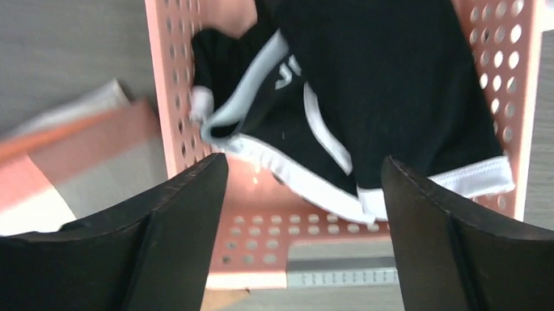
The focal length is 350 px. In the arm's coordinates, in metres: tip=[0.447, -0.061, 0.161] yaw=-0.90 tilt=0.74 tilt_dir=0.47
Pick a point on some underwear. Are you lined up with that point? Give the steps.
Underwear: at (385, 63)
Spot straight below the gripper: (278, 125)
Error right in the image ≈ 0.066 m
Error up in the image ≈ 0.043 m
Image right, in the arm's axes = (cos(yaw), sin(yaw)) = (cos(-0.90), sin(-0.90)) = (0.622, -0.783)
Image up, in the arm's axes = (-sin(yaw), cos(yaw)) = (0.783, 0.622)
Move = error right × image right + error up × image up = 0.066 × (0.622, -0.783) + 0.043 × (0.783, 0.622) = (0.075, -0.025) m
Target = tip + move = (0.447, -0.061) + (0.075, -0.025) = (0.522, -0.086) m
Distance to move = √(0.075² + (-0.025)²) = 0.079 m
Lined up (within 0.02 m)? 0.079 ≥ 0.02, so no
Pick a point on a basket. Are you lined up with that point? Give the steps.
Basket: at (160, 47)
Spot straight below the gripper: (278, 125)
Error right in the image ≈ -0.068 m
Error up in the image ≈ 0.051 m
Image right, in the arm's axes = (cos(yaw), sin(yaw)) = (cos(-0.90), sin(-0.90)) = (0.622, -0.783)
Image up, in the arm's axes = (-sin(yaw), cos(yaw)) = (0.783, 0.622)
Move = error right × image right + error up × image up = -0.068 × (0.622, -0.783) + 0.051 × (0.783, 0.622) = (-0.002, 0.085) m
Target = tip + move = (0.447, -0.061) + (-0.002, 0.085) = (0.445, 0.024) m
Distance to move = √((-0.002)² + 0.085²) = 0.085 m
Lined up (within 0.02 m)? 0.085 ≥ 0.02, so no
